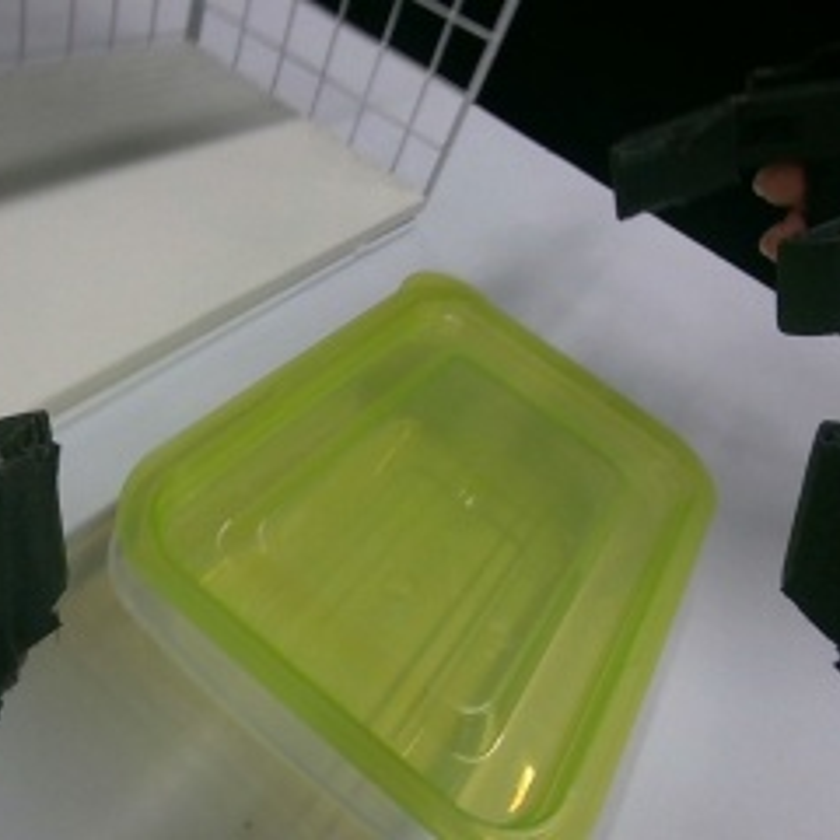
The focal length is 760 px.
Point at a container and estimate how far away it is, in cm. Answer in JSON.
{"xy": [418, 565], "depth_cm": 22.6}
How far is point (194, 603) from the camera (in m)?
0.14
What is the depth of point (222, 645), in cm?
13.3
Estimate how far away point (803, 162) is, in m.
0.22
